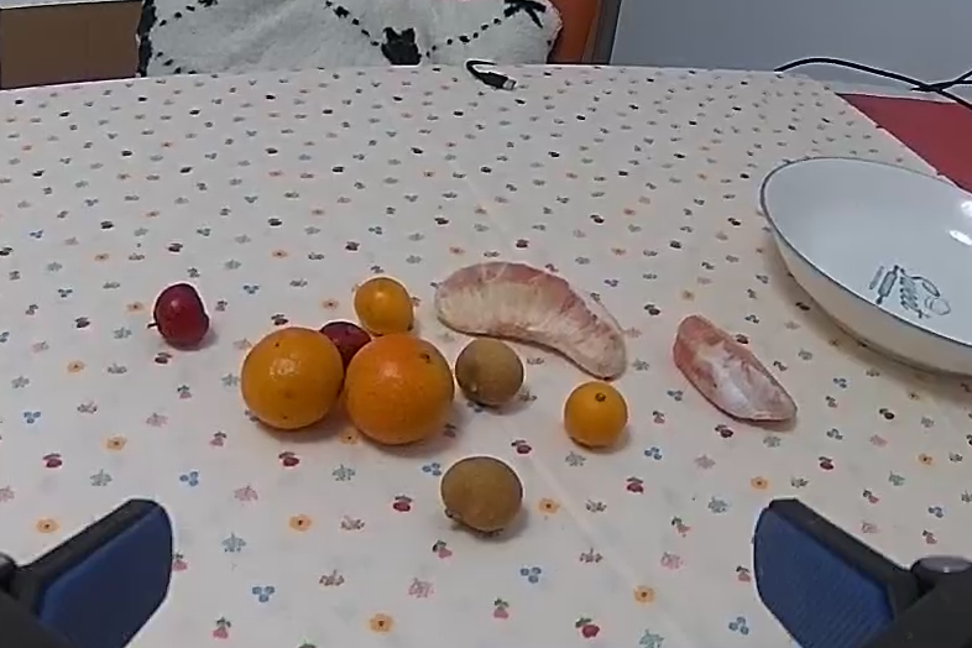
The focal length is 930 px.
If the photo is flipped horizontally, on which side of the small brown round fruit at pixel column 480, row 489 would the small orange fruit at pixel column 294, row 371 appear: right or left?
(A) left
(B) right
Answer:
B
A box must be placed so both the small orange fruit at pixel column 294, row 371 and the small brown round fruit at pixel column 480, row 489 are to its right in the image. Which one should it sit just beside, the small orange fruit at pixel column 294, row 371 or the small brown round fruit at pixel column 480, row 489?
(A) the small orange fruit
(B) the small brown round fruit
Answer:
A
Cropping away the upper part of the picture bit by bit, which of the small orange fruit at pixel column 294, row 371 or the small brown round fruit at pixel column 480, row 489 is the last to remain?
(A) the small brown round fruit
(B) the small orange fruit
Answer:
A
